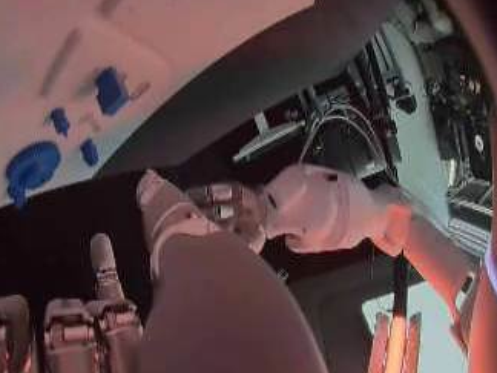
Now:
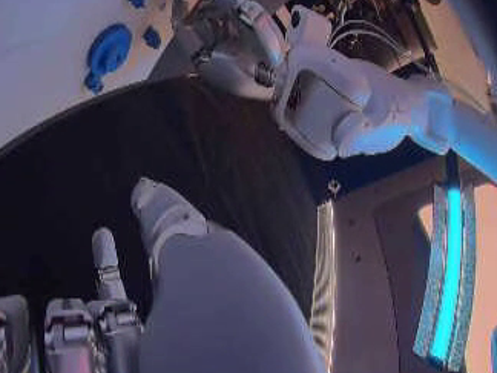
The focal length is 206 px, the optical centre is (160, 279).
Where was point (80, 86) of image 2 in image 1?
[2, 197]
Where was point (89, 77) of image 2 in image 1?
[11, 189]
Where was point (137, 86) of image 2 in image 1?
[79, 183]
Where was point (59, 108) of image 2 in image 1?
out of view
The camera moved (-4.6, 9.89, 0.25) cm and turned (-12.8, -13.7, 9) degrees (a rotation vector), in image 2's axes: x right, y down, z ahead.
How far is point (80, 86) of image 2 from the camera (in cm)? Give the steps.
Match in image 1: (2, 197)
Lens distortion: too large to triangulate
Depth ≈ 21.0 cm
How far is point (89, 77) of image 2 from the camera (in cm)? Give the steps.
Match in image 1: (11, 189)
Lens distortion: too large to triangulate
Depth ≈ 20.3 cm
